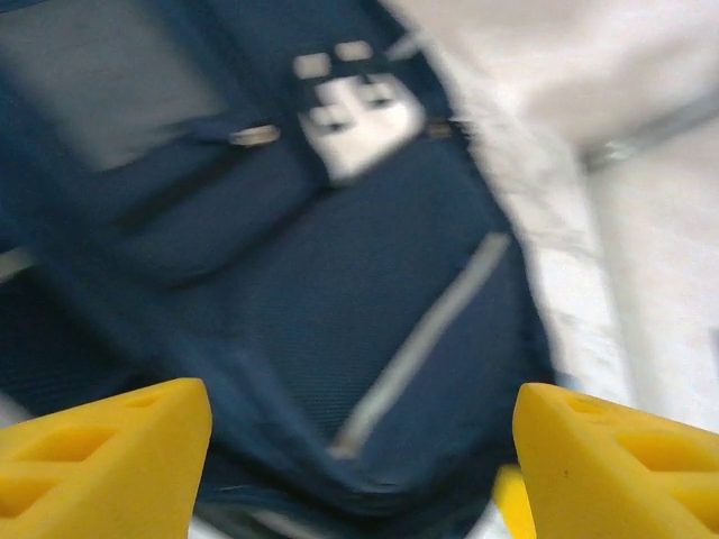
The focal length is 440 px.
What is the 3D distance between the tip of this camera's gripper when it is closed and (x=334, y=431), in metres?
0.147

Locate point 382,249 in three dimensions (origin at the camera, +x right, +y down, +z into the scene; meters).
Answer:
(0.016, -0.012, 0.294)

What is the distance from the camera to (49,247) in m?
0.192

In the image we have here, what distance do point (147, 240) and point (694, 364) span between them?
2.354 ft

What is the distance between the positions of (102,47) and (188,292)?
13.5 cm

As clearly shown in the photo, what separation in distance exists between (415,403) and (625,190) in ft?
2.212

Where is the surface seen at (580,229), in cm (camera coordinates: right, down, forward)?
(35.2, -6.0, 69.2)

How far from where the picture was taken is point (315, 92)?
0.300 m

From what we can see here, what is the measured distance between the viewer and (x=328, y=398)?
0.234 m

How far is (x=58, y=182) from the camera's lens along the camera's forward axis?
193 mm

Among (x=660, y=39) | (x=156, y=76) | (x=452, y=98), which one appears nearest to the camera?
(x=156, y=76)

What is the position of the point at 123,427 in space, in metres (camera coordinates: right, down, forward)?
(-0.038, 0.026, 0.070)

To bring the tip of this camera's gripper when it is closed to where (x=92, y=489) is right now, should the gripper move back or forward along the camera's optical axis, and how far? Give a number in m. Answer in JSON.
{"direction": "back", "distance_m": 0.039}

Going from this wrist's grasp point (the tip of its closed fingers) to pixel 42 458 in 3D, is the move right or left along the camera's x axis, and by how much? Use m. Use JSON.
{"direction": "left", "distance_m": 0.049}

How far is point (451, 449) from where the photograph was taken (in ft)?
0.908

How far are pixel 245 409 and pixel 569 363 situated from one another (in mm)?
462

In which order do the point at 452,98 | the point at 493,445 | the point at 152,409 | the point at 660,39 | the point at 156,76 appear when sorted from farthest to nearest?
the point at 660,39 > the point at 452,98 > the point at 493,445 > the point at 156,76 > the point at 152,409

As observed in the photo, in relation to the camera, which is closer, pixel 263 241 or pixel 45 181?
pixel 45 181

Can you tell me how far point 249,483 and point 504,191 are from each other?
0.479 meters

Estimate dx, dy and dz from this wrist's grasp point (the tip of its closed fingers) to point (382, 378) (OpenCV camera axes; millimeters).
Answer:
(13, 36, 163)

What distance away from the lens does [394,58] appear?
0.378 m

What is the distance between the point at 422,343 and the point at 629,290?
57.4 cm

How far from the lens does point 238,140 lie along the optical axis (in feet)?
0.831

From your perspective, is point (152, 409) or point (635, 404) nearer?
point (152, 409)

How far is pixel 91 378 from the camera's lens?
0.199 metres

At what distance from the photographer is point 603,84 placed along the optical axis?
64.3cm
